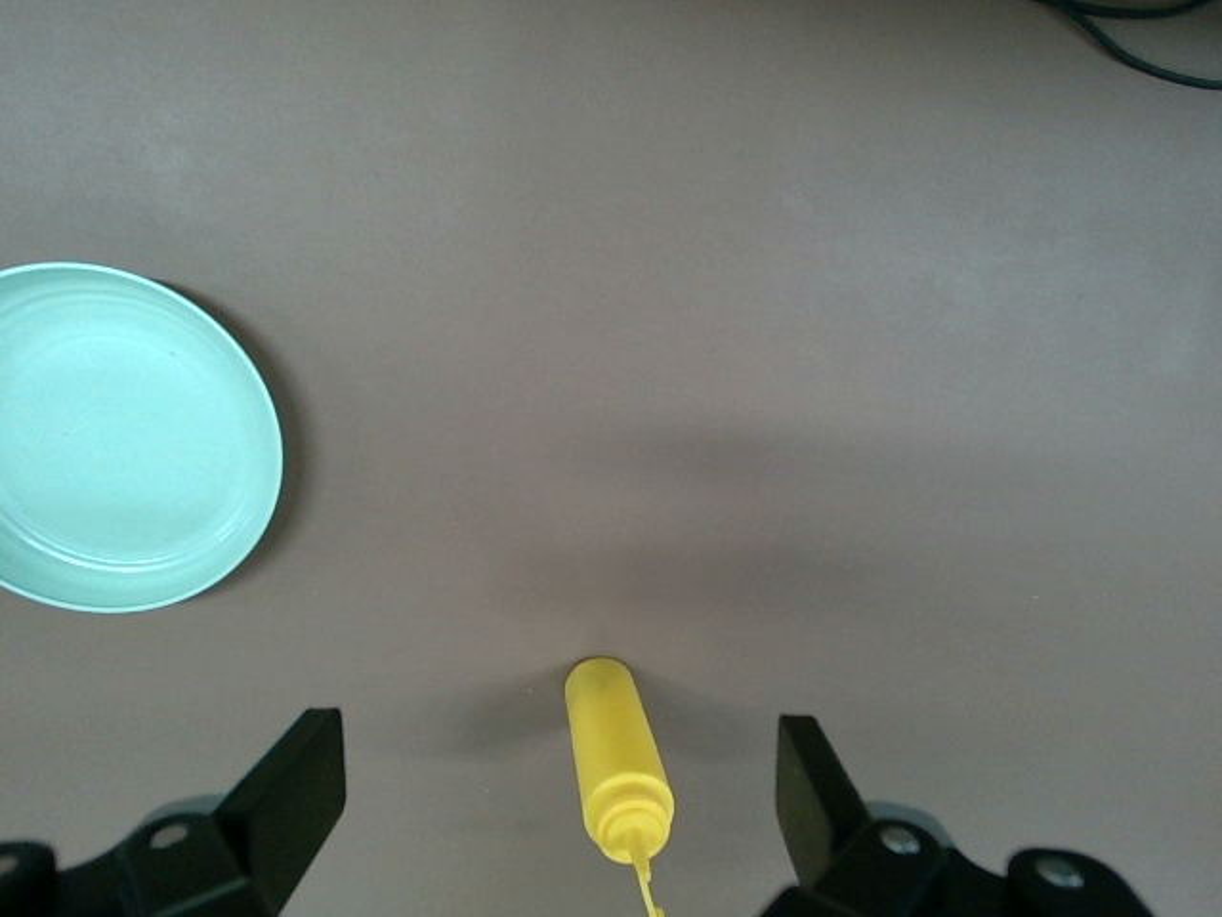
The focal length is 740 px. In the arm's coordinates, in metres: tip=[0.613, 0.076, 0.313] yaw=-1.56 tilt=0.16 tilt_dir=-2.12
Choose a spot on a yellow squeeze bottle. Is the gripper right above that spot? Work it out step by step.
Yellow squeeze bottle: pixel (621, 778)
Where the gripper would land: (526, 459)
Offset right in the image: about 0.039 m
Offset up in the image: about -0.145 m
Image right, in the arm's axes = (cos(yaw), sin(yaw)) = (cos(-1.56), sin(-1.56)) = (0.011, -1.000)
Image up, in the arm's axes = (-sin(yaw), cos(yaw)) = (1.000, 0.011)
Move = offset right * image right + offset up * image up = 0.039 * (0.011, -1.000) + (-0.145) * (1.000, 0.011) = (-0.145, -0.041) m
New position = tip + move = (0.613, 0.076) + (-0.145, -0.041) = (0.468, 0.035) m
Distance to move = sqrt((-0.145)^2 + (-0.041)^2) = 0.151 m
Lined up (within 0.02 m)? 0.151 >= 0.02, so no
